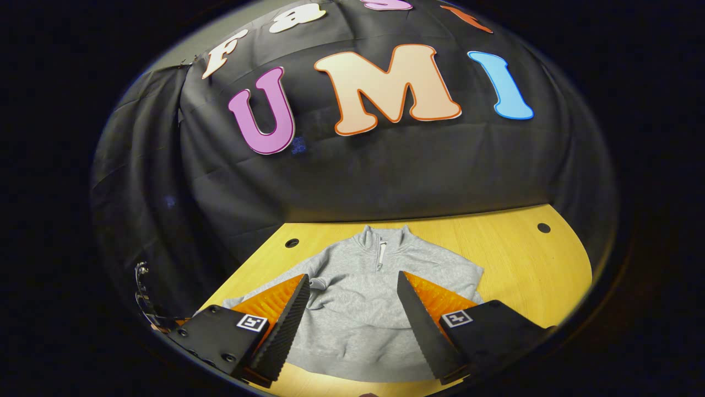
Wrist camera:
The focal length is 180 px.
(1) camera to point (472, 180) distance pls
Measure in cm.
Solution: In this image, the depth of point (472, 180) is roughly 45 cm.
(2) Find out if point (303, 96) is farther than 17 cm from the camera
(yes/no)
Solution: yes
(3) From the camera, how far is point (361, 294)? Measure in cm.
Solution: Looking through the camera, point (361, 294) is about 32 cm away.
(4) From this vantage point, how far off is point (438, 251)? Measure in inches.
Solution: Measured from the camera, point (438, 251) is 14 in away.
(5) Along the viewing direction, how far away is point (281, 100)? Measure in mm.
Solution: Looking through the camera, point (281, 100) is about 389 mm away.
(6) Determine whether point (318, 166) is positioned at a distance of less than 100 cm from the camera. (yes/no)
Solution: yes
